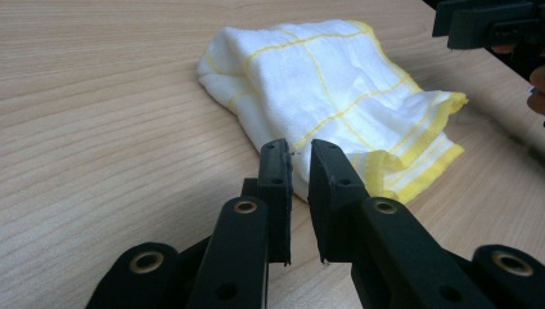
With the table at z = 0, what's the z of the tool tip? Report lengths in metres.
The tips are 0.029 meters up.
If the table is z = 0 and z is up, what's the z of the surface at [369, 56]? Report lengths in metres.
Its height is 0.032 meters.
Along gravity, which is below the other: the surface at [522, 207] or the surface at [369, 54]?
It's the surface at [522, 207].
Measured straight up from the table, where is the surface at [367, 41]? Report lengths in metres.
It's 0.035 meters up.
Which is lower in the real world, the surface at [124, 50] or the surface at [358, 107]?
It's the surface at [124, 50].
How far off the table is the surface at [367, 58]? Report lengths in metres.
Its height is 0.031 meters.
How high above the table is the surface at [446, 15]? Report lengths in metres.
Its height is 0.063 meters.
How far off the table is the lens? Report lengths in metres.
It's 0.115 meters up.
